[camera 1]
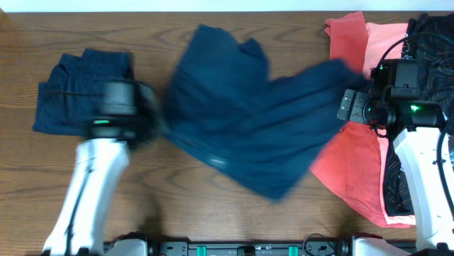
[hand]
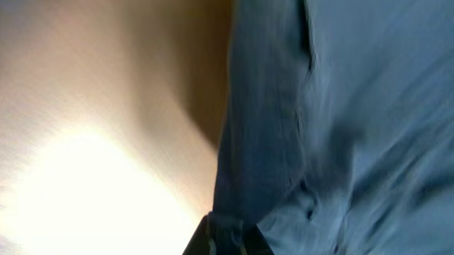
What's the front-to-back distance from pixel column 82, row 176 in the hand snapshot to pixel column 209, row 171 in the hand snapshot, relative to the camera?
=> 31 mm
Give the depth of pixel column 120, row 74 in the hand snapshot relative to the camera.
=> 201 mm
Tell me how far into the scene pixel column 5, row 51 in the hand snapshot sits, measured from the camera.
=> 176 mm
